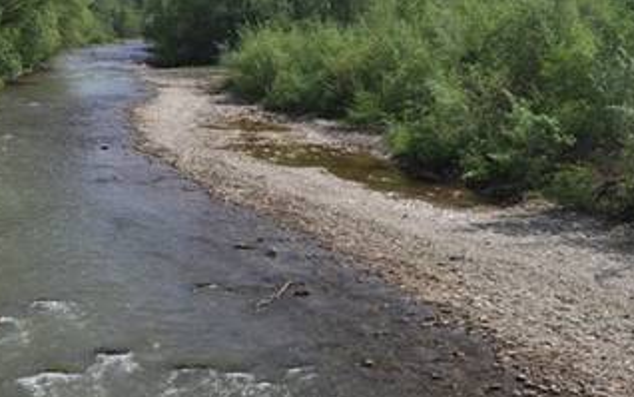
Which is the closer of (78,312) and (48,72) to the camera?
(78,312)

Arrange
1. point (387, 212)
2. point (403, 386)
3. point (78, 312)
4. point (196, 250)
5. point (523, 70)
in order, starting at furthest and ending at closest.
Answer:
1. point (523, 70)
2. point (387, 212)
3. point (196, 250)
4. point (78, 312)
5. point (403, 386)

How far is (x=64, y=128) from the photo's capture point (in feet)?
143

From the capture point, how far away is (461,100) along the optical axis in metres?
34.1

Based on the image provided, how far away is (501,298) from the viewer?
1926cm

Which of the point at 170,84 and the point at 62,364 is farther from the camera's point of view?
the point at 170,84

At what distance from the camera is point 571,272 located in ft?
68.3

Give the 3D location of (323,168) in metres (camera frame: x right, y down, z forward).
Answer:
(0.26, -1.14, 35.18)

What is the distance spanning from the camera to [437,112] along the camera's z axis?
114ft

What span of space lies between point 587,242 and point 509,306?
18.8 ft

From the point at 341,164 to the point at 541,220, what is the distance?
454 inches

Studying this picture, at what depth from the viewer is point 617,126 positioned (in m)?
27.7

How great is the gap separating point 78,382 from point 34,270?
21.1 ft

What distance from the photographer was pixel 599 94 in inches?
1187

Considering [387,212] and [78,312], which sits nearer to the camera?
[78,312]

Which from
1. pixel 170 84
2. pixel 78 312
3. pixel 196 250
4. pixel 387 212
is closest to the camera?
pixel 78 312

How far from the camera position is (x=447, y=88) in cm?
3504

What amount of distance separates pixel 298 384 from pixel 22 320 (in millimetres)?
5748

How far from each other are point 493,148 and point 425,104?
23.7 ft

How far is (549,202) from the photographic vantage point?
28466 millimetres

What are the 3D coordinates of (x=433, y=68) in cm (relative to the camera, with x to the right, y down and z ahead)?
(517, -575, 4094)

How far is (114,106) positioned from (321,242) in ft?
107

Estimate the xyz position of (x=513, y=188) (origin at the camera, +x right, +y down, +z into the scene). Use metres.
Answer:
(6.37, -0.33, 30.10)
